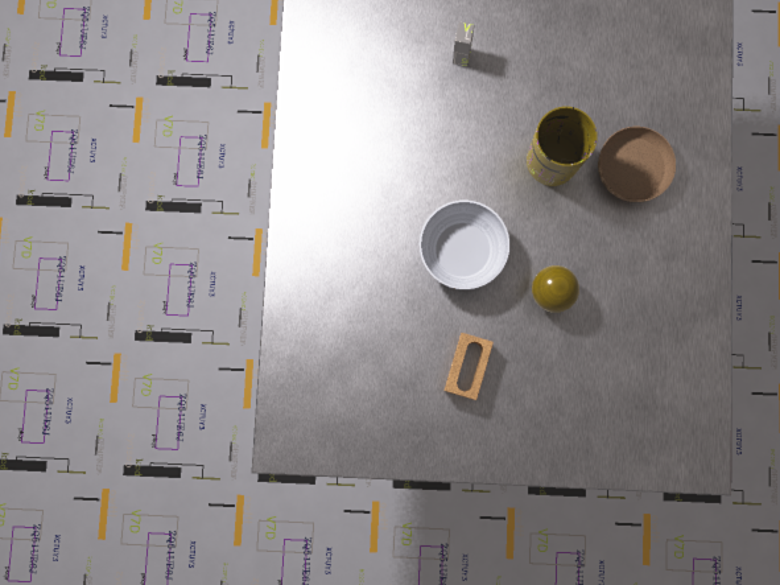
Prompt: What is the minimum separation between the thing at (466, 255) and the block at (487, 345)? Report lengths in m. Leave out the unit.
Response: 0.06

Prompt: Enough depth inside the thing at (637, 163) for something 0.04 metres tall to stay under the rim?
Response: No.

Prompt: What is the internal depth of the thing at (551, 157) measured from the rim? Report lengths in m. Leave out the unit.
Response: 0.11

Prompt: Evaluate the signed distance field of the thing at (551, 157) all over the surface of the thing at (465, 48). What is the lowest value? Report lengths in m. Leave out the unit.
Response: 0.15

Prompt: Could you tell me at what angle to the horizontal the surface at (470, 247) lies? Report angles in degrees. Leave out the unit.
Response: 0

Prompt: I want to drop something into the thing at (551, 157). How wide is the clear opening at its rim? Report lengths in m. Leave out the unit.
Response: 0.08

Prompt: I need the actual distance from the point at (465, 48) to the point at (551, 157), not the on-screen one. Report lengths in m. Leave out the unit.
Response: 0.20

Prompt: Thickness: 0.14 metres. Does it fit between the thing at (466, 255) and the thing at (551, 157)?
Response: No.

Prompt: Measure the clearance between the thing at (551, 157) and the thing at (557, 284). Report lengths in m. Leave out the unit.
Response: 0.13

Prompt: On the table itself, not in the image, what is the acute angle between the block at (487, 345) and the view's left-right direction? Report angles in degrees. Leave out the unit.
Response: 73

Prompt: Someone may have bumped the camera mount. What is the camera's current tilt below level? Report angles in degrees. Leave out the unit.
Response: 83

